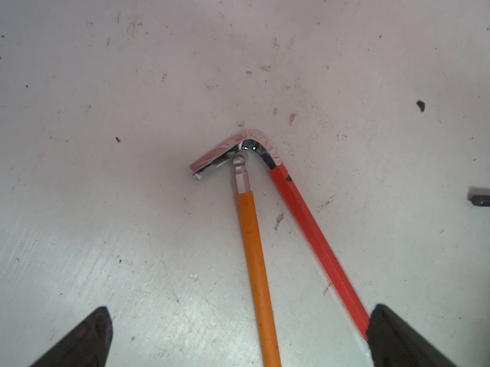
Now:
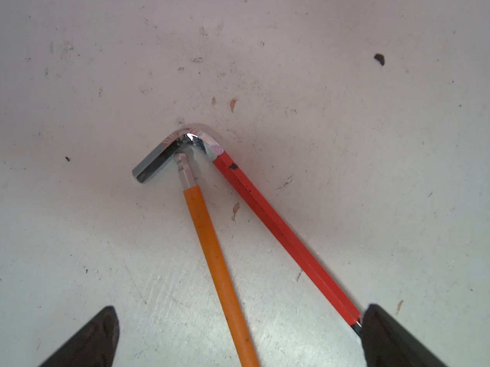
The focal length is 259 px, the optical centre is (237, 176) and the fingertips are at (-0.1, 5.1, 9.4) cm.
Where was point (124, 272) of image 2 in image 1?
[160, 267]
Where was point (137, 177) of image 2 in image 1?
[194, 174]
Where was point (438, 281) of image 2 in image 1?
[437, 307]
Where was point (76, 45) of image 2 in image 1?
[146, 22]
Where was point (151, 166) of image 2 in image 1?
[209, 164]
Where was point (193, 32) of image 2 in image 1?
[266, 40]
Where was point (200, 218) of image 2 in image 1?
[250, 224]
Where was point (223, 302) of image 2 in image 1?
[257, 308]
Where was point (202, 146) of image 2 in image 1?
[266, 154]
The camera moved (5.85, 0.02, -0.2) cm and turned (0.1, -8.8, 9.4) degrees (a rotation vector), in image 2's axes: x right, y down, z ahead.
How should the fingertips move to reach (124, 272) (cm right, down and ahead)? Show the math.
Match in image 1: (160, 267)
Lens distortion: small
Corrected for the turn = (160, 267) rotated by (-0.1, 8.8, -9.4) degrees = (217, 273)
Parallax in x = 217 − 124 = 93 px
Pixels from centre = 217 − 237 = -20 px
Depth = (focal length × move right − pixels from centre × move ahead) / parallax = (259 × 5.85 − (-20) × (-0.2)) / 93 = (1515.15 − 4) / 93 = 1511.15 / 93 = 16.2 cm
Right of the camera ≈ -7.1 cm
Down from the camera ≈ 5.7 cm
From the fingertips = (right, down, depth) − fingertips = (-7.1, 5.7, 16.2) − (-0.1, 5.1, 9.4) = (-7.0, 0.6, 6.8) cm
Between the fingers? no
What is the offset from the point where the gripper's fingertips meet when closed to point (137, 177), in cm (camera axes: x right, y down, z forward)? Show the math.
Match in image 1: (194, 174)
Lens distortion: small
Corrected for the turn = (194, 174) rotated by (-0.1, 8.8, -9.4) degrees = (234, 178)
Parallax in x = 234 − 137 = 97 px
Pixels from centre = 234 − 237 = -3 px
Depth = (focal length × move right − pixels from centre × move ahead) / parallax = (259 × 5.85 − (-3) × (-0.2)) / 97 = (1515.15 − 0.6) / 97 = 1514.55 / 97 = 15.6 cm
Right of the camera = (x − centre x) × depth / focal length = (137 − 237) × 15.6 / 259 = -6.0 cm
Down from the camera = (y − centre y) × depth / focal length = (177 − 176) × 15.6 / 259 = 0.1 cm
From the fingertips = (right, down, depth) − fingertips = (-6.0, 0.1, 15.6) − (-0.1, 5.1, 9.4) = (-5.9, -5.0, 6.2) cm
Between the fingers? no
